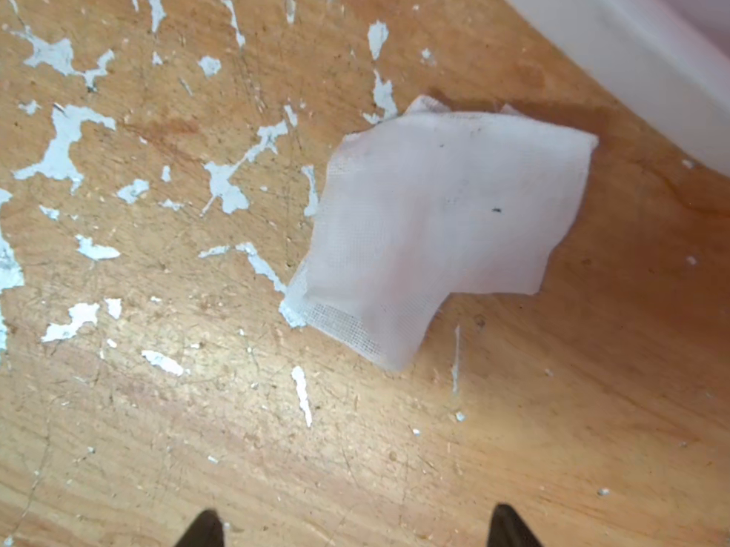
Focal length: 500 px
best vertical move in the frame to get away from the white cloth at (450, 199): down
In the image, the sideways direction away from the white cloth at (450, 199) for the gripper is left.
